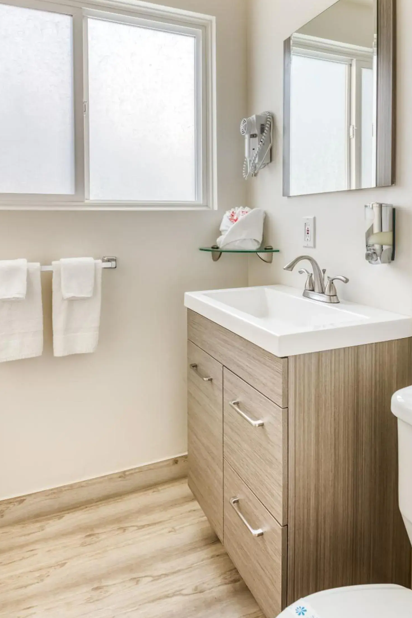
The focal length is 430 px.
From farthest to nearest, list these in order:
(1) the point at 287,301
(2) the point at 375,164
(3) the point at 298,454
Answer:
(1) the point at 287,301 > (2) the point at 375,164 > (3) the point at 298,454

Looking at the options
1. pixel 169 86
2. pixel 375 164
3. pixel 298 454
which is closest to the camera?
pixel 298 454

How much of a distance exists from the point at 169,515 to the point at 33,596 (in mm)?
575

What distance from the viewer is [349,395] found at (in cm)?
114

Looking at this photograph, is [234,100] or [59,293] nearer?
[59,293]

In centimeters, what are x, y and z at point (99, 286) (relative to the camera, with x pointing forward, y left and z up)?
(178, 44, 10)

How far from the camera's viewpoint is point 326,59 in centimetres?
151

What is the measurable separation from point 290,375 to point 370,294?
52cm

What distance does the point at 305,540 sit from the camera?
1.14 meters

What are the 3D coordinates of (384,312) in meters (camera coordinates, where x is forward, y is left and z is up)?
(1.31, -0.54, -0.01)

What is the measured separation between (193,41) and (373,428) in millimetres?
1860

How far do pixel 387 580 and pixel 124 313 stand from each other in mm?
1340

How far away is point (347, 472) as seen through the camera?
3.83 feet

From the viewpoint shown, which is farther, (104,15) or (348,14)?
(104,15)

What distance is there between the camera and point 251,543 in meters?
1.30

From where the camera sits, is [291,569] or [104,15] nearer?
[291,569]

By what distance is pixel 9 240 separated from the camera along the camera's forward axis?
170 centimetres

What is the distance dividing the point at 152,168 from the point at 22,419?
123 centimetres

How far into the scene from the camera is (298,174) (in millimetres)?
1716

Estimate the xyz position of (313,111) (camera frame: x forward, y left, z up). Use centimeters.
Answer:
(160, -40, 74)

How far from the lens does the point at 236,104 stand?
2042mm

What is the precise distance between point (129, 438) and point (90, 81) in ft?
5.21

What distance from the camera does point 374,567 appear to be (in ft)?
4.07
